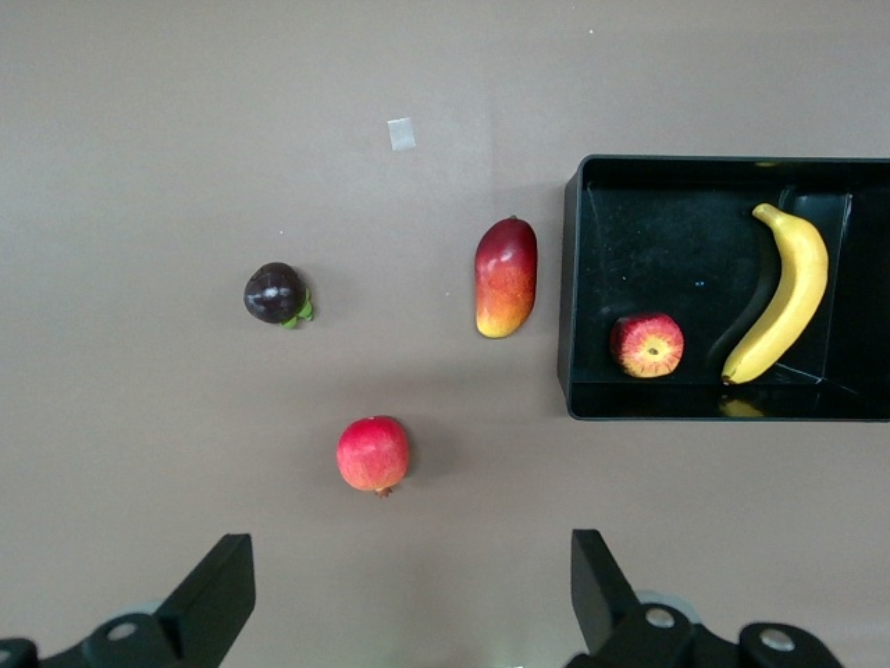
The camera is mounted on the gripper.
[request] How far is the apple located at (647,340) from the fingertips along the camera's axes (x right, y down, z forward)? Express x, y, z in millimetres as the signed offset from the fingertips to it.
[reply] 205, -62, 365
